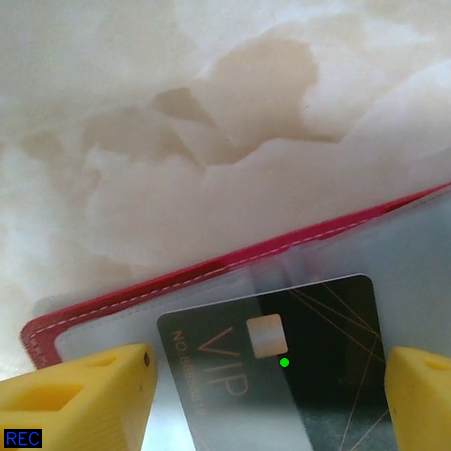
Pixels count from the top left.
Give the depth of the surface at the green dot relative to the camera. 9.5 centimeters
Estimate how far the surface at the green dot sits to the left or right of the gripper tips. 0.4 centimeters right
